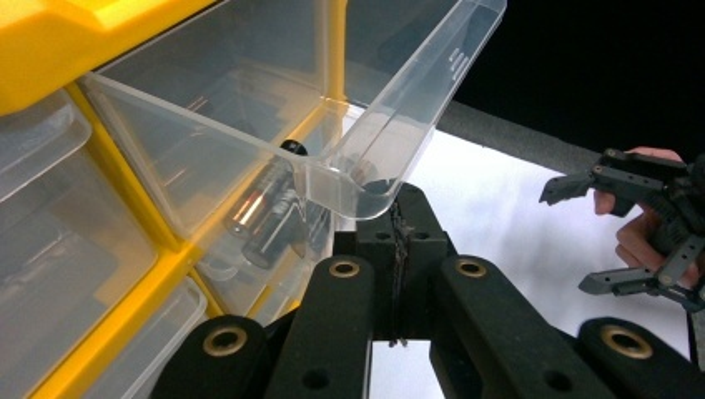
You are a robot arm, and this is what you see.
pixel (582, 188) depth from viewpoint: 11.6 inches
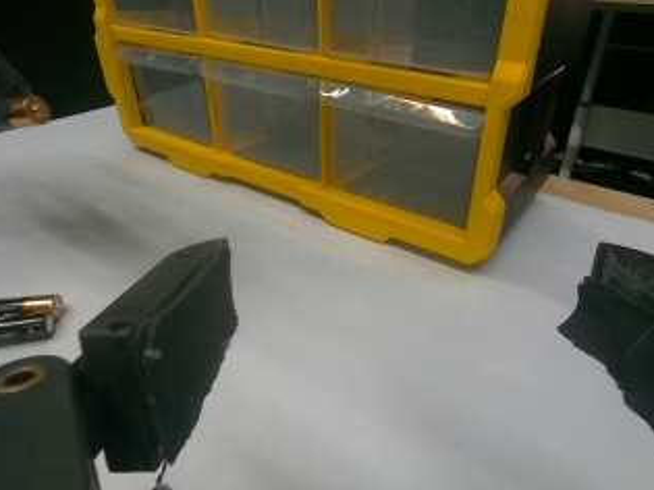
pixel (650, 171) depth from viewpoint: 61.7 inches
